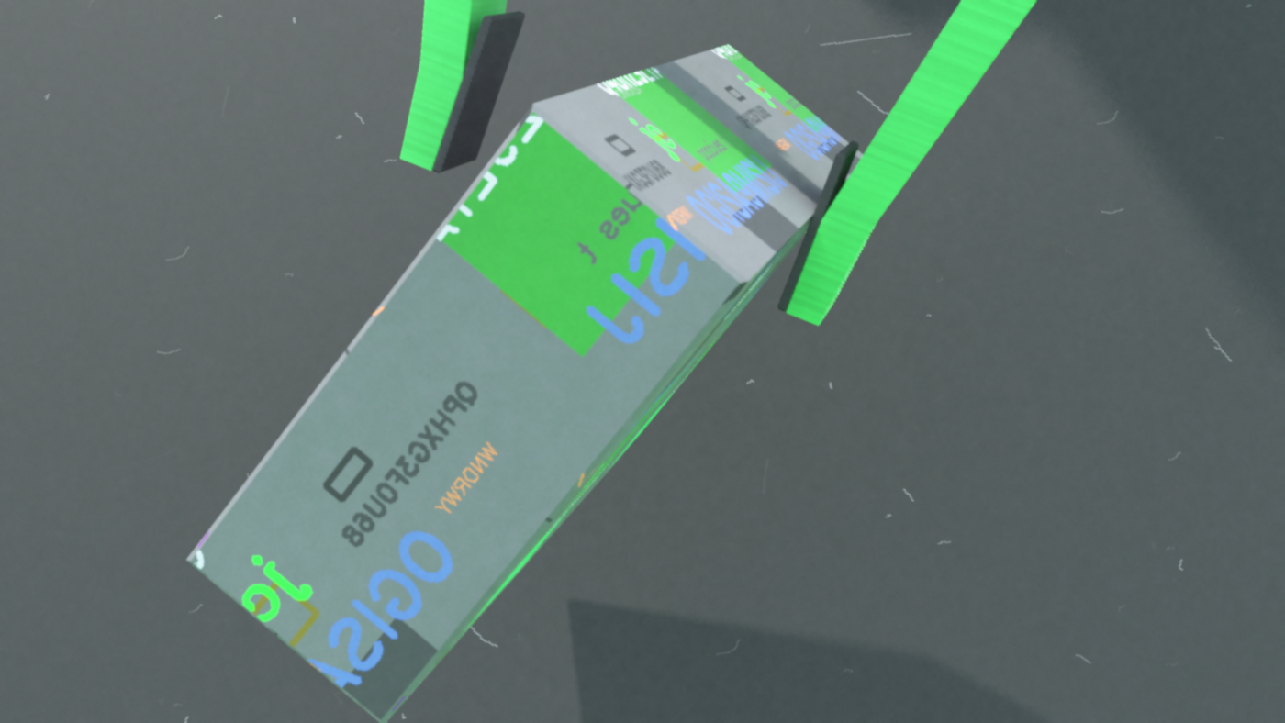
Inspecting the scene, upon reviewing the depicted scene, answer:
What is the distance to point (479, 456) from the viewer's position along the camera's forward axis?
12.00 inches

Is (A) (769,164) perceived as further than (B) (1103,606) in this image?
No

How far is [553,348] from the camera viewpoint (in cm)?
29.9

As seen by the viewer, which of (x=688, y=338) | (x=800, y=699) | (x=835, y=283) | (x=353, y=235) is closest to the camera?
(x=688, y=338)

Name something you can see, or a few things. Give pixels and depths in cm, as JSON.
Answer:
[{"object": "box", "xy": [517, 363], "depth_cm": 30.1}]

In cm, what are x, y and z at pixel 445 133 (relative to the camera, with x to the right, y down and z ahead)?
(-3.5, -4.0, 37.4)

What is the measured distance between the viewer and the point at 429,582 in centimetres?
31.0

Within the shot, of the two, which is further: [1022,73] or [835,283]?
[1022,73]

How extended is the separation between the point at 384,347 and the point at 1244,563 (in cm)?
27.3

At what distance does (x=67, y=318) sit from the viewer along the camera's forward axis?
0.519 meters

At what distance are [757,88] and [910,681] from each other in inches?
5.87

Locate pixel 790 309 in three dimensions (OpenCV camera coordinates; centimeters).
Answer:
(2.6, -0.9, 36.7)

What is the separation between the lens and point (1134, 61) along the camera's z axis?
54.2 cm

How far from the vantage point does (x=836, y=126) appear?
0.536 meters

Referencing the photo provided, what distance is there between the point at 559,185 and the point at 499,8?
10.2 cm

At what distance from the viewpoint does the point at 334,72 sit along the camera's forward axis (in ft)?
1.771

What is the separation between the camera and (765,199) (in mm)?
346

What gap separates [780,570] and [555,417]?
209mm
